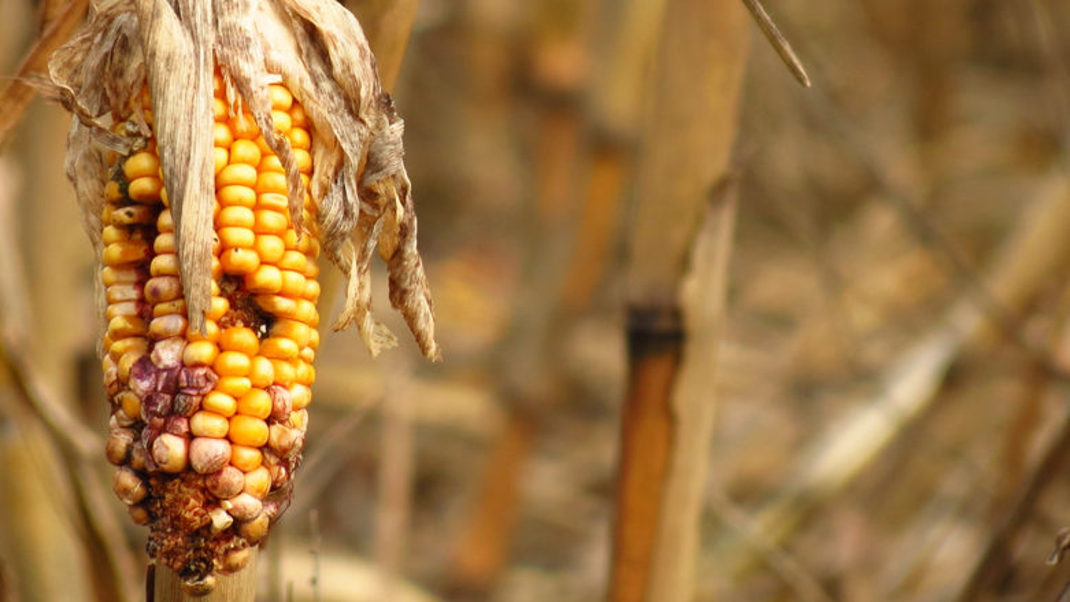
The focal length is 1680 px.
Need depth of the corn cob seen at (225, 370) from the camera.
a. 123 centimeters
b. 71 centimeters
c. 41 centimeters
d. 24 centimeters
c
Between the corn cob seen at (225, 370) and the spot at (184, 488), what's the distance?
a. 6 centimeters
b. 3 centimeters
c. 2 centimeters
b
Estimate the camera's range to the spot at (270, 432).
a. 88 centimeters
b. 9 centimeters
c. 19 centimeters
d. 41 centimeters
d
